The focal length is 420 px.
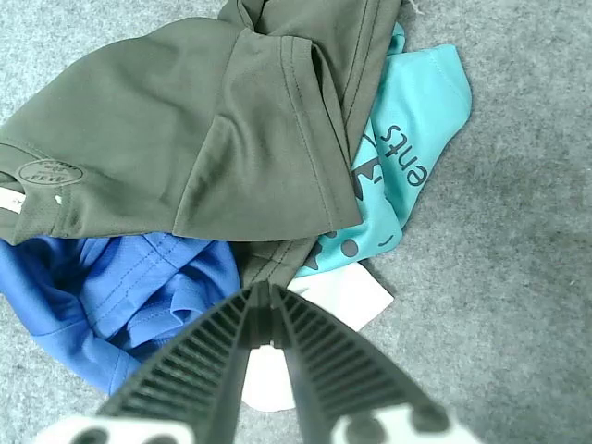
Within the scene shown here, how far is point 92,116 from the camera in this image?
24.6cm

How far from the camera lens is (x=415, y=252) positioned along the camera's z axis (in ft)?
0.891

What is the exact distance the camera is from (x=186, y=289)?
0.214 meters

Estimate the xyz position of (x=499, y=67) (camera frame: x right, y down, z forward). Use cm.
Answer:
(13.1, -10.0, 26.9)

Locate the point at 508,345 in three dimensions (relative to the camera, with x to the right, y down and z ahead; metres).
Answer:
(0.132, 0.076, 0.259)

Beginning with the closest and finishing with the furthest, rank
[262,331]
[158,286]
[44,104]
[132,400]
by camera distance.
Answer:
[132,400] → [262,331] → [158,286] → [44,104]

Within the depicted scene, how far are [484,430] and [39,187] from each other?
0.292m

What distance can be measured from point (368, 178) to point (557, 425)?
0.619ft

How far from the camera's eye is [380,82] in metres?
0.263

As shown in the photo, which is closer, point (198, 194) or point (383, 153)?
point (198, 194)

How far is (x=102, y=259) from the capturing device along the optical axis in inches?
9.52

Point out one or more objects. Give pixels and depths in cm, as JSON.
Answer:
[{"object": "olive shirt", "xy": [185, 140], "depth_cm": 24.4}, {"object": "blue shirt", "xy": [111, 288], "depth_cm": 22.8}, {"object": "white shirt", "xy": [342, 297], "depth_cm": 25.9}, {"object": "teal shirt", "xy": [408, 156], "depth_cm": 26.0}]

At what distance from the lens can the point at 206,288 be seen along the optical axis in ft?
0.727

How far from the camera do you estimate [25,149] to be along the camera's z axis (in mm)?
237

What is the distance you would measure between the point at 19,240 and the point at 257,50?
0.158m

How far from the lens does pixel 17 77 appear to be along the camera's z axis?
0.333 meters

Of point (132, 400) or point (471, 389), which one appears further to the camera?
point (471, 389)

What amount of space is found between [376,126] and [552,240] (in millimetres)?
129
